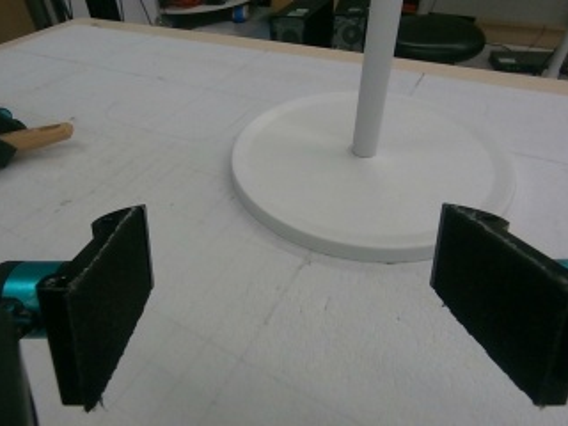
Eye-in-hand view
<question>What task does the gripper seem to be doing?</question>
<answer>Approaching a white stand, with its jaws open</answer>
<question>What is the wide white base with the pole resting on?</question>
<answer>A white tabletop</answer>
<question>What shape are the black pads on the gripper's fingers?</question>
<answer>They are flat and roughly rectangular.</answer>
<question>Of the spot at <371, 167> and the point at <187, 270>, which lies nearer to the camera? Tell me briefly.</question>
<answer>Pretty sure it's the point at <187, 270>.</answer>
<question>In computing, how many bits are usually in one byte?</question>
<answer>Eight</answer>
